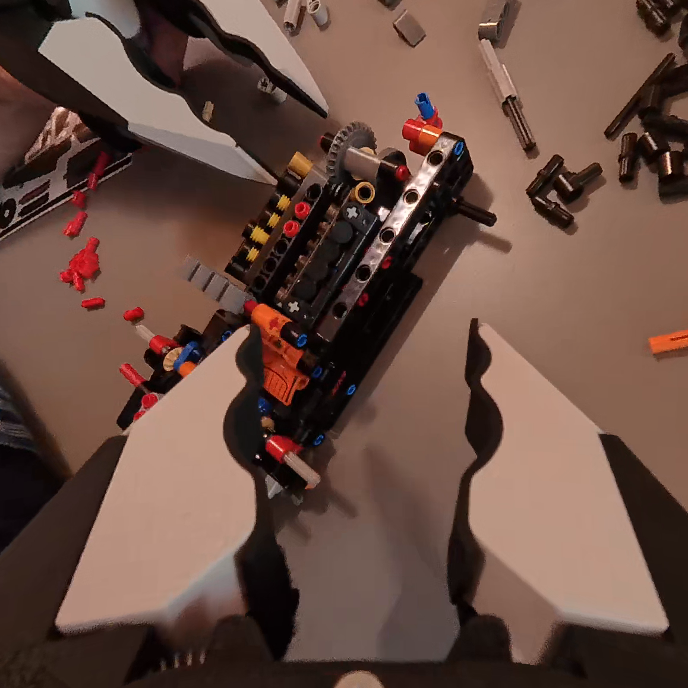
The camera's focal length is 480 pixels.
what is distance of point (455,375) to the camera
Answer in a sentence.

The camera is 175 millimeters from point (455,375).

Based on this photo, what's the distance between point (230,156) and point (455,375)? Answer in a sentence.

My estimate is 137 millimeters.

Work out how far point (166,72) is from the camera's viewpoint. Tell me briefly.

Roughly 265 millimeters from the viewpoint.

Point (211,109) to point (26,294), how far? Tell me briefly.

~178 millimeters

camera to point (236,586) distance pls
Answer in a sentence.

I'd say 68 millimeters.

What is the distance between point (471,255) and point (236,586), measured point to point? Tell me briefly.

Around 150 millimeters.

